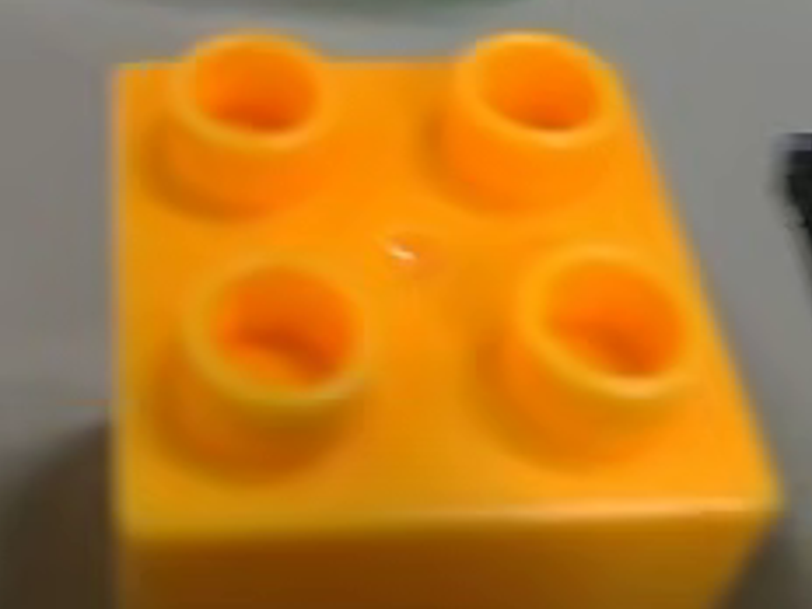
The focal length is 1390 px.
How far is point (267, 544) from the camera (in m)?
0.066
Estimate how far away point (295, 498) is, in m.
0.067
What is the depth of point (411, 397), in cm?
7.1
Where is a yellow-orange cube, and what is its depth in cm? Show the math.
Position in the image: (442, 477)
Endpoints: (118, 432), (748, 411)
Span in the image = √((748 − 118)² + (432 − 411)²) = 630 px
Real span ≈ 3.3 cm
Depth = focal length × real span / span in the image = 1390 × 3.3 / 630 = 7.3 cm
